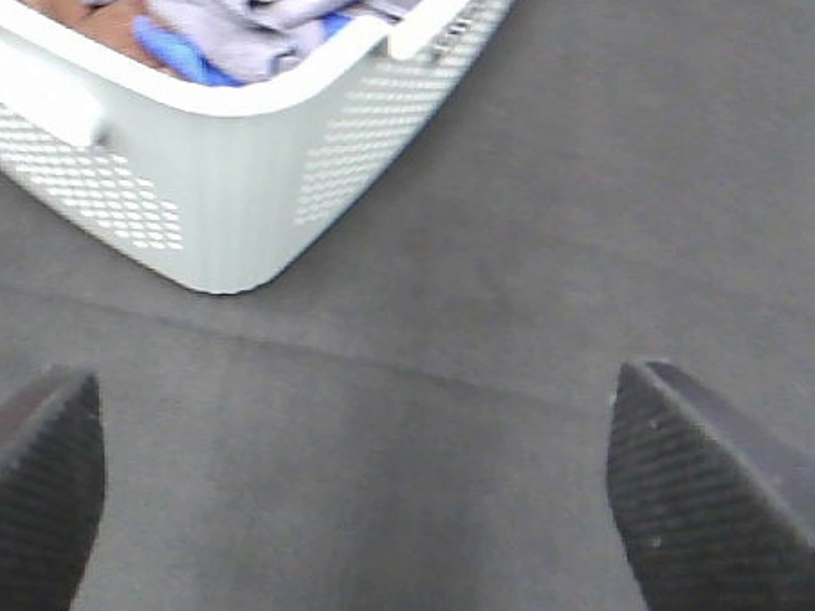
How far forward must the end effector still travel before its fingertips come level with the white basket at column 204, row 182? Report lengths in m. 0.219
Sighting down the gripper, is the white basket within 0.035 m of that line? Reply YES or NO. NO
